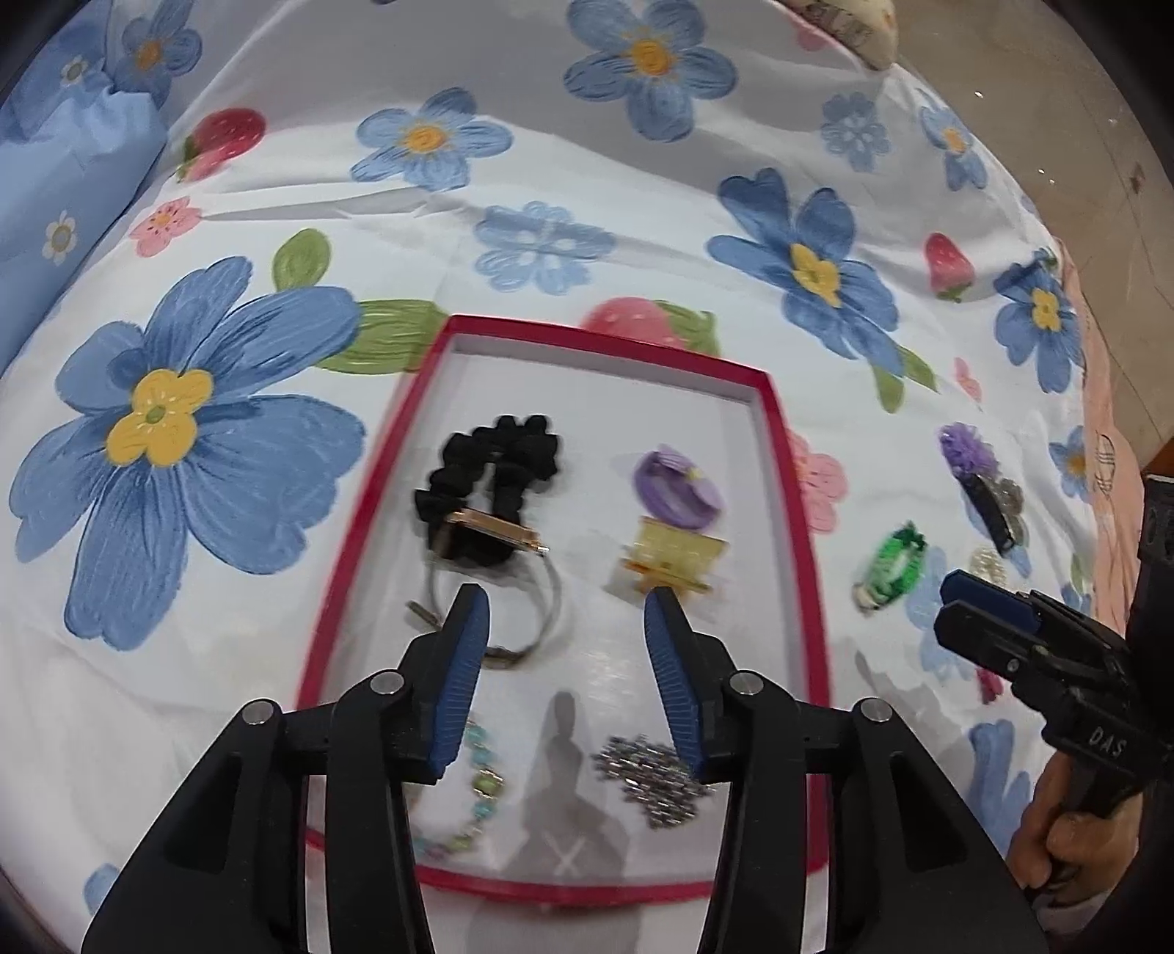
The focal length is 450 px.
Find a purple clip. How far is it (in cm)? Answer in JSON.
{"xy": [674, 492], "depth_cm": 23.4}
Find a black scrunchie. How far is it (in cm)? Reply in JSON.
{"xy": [519, 452], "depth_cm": 22.1}
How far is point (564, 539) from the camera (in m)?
0.219
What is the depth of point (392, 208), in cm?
30.4
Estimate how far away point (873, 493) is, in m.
0.276
